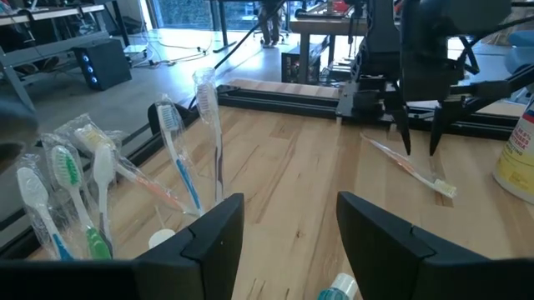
(1) How much reach is still needed along the approach axis to get level with the whitish toothbrush near (169, 121)? Roughly is fine.
Solution: 0.20m
(2) Lateral offset, tool tip to the whitish toothbrush near (169, 121)? Roughly is fine.
Solution: 0.12m to the left
